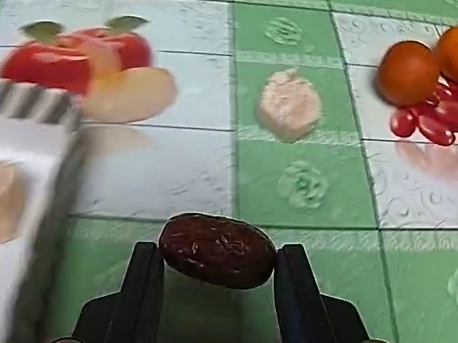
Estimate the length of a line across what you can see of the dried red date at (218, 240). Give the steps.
Real span: about 1.7 cm
Opposite edges: (208, 284), (225, 216)
Span in pixels = sqrt((225 - 208)^2 + (284 - 216)^2) = 70 px
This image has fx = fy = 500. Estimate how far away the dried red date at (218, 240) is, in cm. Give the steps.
Depth = focal length * real span / span in pixels = 500 * 1.7 / 70 = 12.1 cm
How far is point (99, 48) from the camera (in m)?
0.247
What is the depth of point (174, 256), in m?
0.117
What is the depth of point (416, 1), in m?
0.297
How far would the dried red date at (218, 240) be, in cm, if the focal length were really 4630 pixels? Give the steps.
Depth = focal length * real span / span in pixels = 4630 * 1.7 / 70 = 112.4 cm
